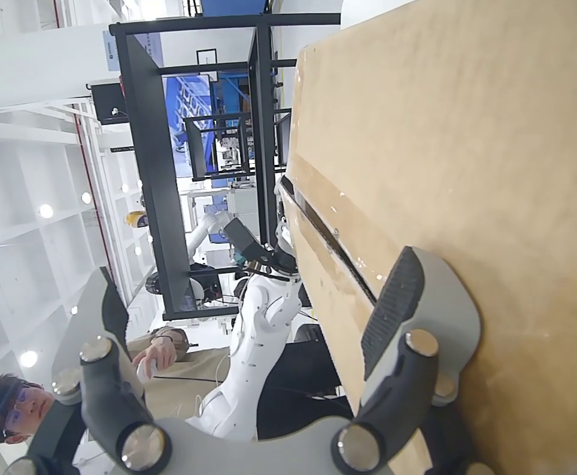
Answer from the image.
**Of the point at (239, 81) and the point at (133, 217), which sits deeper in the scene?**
The point at (239, 81).

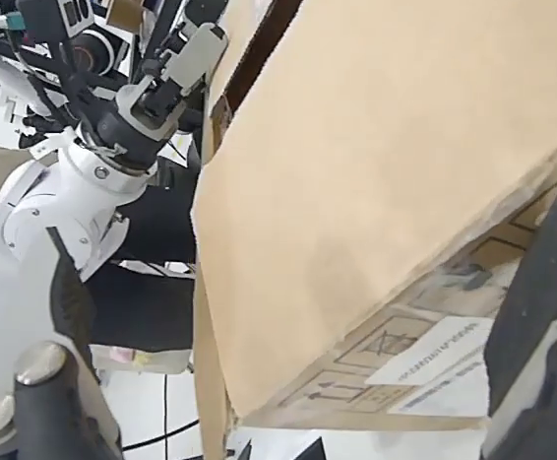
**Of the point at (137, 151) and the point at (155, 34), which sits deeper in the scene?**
The point at (155, 34).

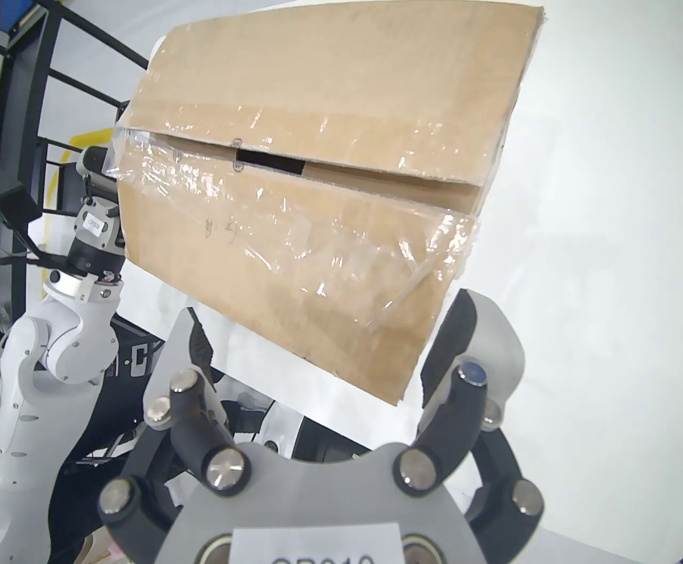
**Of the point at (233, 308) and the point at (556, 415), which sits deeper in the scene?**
The point at (556, 415).

